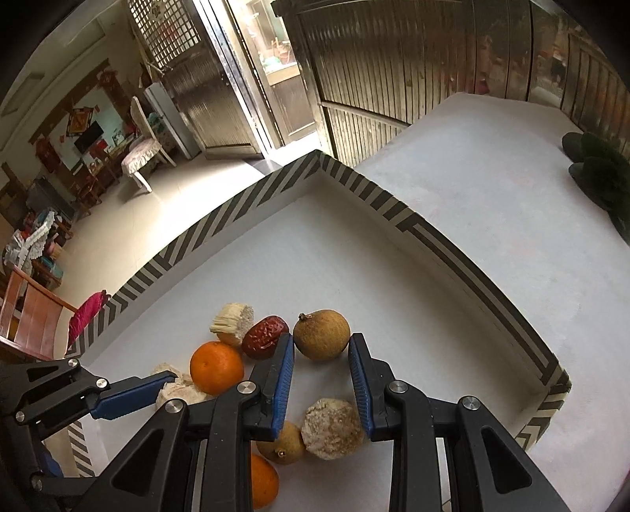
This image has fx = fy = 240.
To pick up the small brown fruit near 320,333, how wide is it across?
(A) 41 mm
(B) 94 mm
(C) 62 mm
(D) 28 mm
(D) 28 mm
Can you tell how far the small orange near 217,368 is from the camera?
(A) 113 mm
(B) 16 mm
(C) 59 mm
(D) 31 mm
(A) 113 mm
